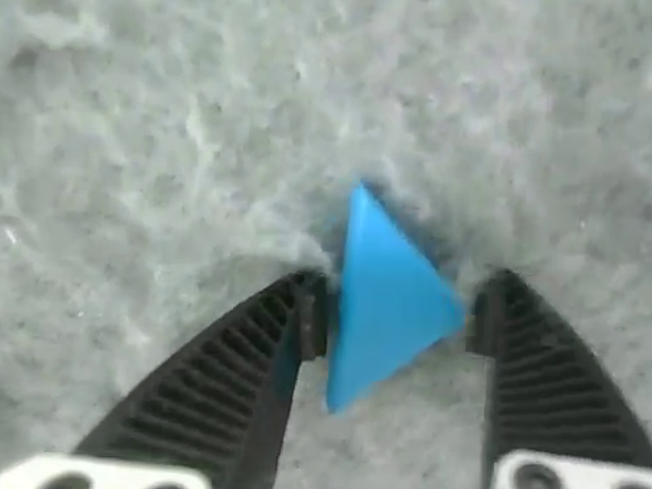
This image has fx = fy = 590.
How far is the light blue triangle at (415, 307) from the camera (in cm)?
12.1
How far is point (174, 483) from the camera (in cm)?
7.2
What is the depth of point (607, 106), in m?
0.112
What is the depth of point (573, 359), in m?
0.096
